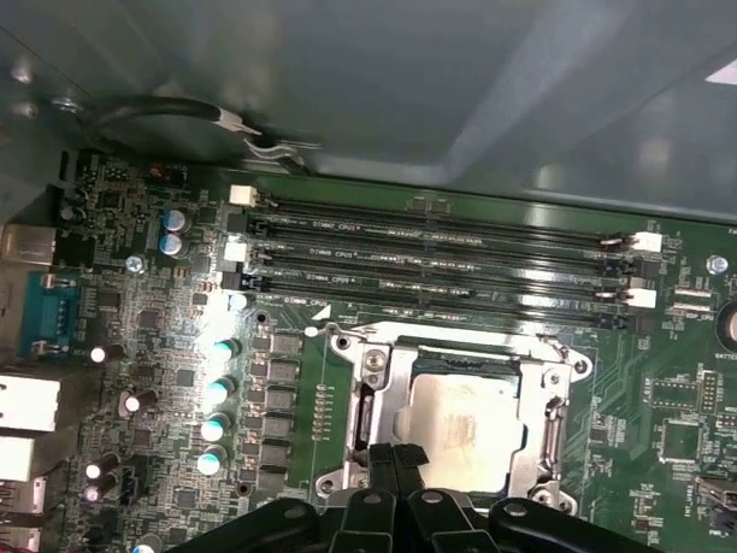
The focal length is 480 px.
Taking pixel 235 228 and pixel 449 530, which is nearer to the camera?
pixel 449 530

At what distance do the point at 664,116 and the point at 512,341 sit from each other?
0.10 meters

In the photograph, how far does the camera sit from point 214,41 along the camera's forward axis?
0.10 meters

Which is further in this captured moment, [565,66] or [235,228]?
[235,228]

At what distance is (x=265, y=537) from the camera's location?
0.10m

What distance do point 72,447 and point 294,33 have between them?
0.17 metres

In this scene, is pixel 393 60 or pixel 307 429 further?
pixel 307 429

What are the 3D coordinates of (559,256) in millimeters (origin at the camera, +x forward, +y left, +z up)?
(187, -75, 8)

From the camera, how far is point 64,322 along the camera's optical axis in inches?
6.88

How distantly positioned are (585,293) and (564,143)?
0.08 metres

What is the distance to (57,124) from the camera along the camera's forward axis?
0.13 m

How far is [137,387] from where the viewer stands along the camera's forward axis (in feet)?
0.59

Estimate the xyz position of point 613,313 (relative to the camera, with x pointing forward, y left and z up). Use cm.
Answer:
(18.2, -9.3, -1.4)

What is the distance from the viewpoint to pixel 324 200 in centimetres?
18.4

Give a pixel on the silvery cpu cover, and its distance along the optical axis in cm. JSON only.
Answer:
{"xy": [384, 399], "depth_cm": 17.8}

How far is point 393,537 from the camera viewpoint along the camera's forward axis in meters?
0.09

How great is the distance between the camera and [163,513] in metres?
0.18

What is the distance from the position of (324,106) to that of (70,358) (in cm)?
13.6
